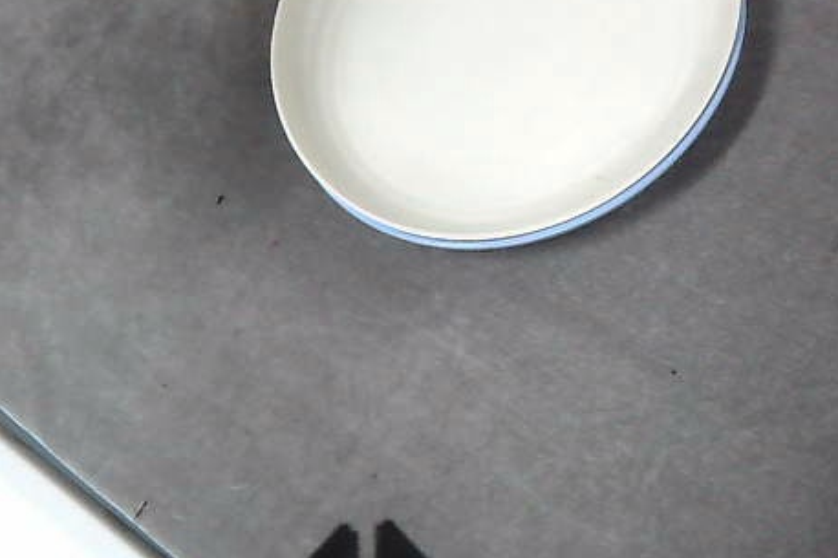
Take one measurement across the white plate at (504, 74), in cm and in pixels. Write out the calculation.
Actual size ≈ 19.6 cm
Edges: (271, 83), (729, 83)
Apparent size = 729 − 271 = 458 px
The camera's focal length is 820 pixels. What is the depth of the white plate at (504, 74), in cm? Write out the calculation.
Distance = focal length × actual size / apparent size = 820 × 19.6 / 458 = 35.1 cm
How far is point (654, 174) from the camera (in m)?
0.318
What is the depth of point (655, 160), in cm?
32.0
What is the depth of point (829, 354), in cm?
30.3
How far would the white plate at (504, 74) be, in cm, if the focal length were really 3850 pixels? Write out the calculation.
Distance = focal length × actual size / apparent size = 3850 × 19.6 / 458 = 164.8 cm
